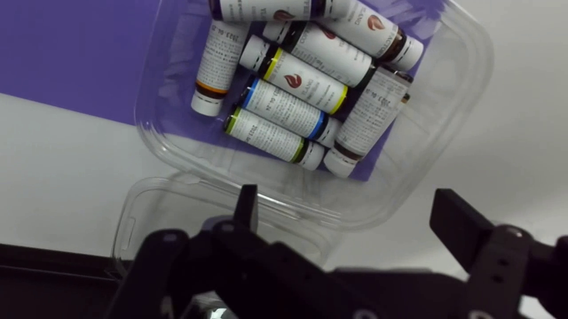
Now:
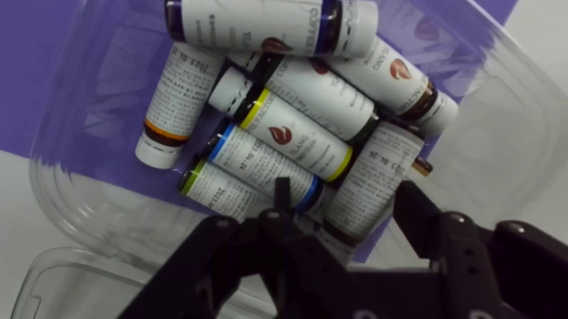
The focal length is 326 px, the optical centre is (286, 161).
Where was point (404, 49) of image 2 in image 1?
[378, 7]
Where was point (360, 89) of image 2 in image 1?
[348, 41]
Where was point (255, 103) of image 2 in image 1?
[273, 59]
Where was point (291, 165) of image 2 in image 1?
[303, 104]
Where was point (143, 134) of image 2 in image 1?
[195, 92]
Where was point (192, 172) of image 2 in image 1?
[232, 116]
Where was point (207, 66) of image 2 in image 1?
[237, 37]
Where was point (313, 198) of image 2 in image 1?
[321, 128]
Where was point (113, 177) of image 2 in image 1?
[174, 129]
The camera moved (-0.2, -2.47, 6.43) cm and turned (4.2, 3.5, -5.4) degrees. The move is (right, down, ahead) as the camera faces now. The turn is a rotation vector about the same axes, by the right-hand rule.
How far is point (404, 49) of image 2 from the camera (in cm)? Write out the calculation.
Match in image 1: (378, 7)
Lens distortion: small
Without the rotation = (378, 7) rotated by (-4.2, -3.5, 5.4) degrees = (367, 45)
Parallax in x = 367 - 404 = -37 px
Pixels from centre = 367 - 286 = 81 px
Depth = (focal length * move right - pixels from centre * move ahead) / parallax = (326 * (-0.2) - 81 * 6.43) / (-37) = (-65.2 - 520.83) / (-37) = -586.03 / (-37) = 15.8 cm
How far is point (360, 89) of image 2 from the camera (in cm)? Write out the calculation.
Match in image 1: (348, 41)
Lens distortion: small
Without the rotation = (348, 41) rotated by (-4.2, -3.5, 5.4) degrees = (336, 74)
Parallax in x = 336 - 360 = -24 px
Pixels from centre = 336 - 286 = 50 px
Depth = (focal length * move right - pixels from centre * move ahead) / parallax = (326 * (-0.2) - 50 * 6.43) / (-24) = (-65.2 - 321.5) / (-24) = -386.7 / (-24) = 16.1 cm
